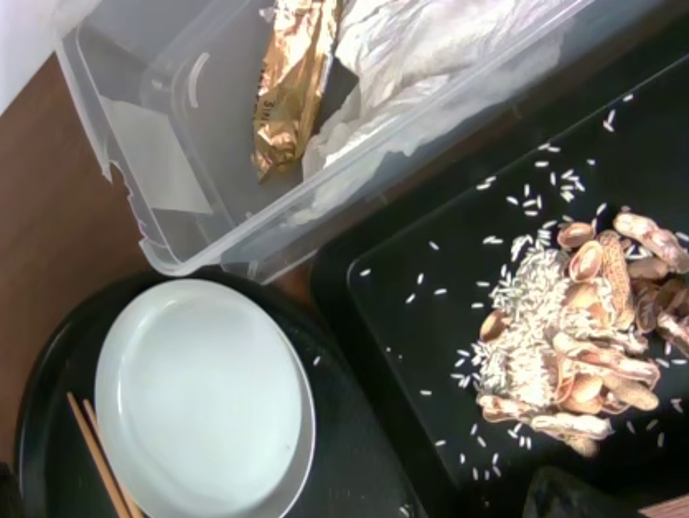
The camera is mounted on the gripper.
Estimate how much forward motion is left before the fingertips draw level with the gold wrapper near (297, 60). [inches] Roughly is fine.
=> Around 11 inches forward.
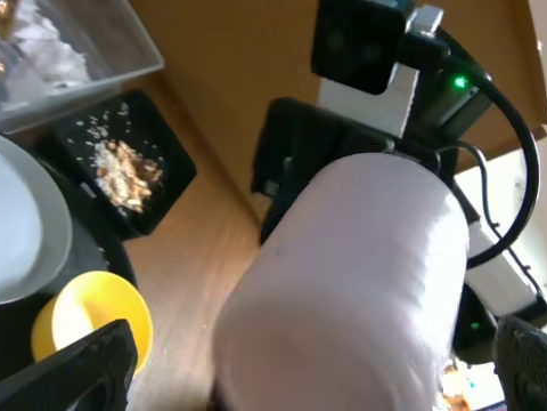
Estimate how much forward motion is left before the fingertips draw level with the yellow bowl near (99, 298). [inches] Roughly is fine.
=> Around 10 inches forward.
